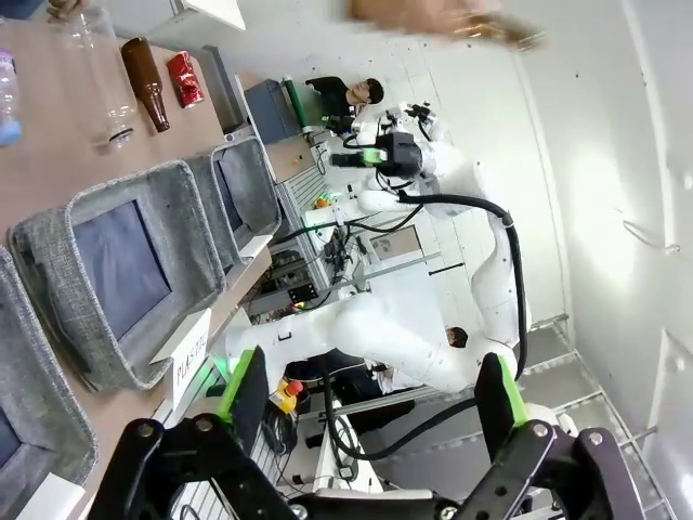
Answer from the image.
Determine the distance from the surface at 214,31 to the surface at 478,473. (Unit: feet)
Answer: 13.2
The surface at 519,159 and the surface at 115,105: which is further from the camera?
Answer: surface at 519,159
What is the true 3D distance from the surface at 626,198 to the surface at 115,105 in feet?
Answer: 9.0
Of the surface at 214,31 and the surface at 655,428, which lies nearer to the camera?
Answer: surface at 655,428
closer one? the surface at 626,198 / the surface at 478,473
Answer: surface at 626,198
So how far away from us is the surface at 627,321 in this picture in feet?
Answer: 7.8
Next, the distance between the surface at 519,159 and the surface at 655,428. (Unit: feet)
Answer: 8.2
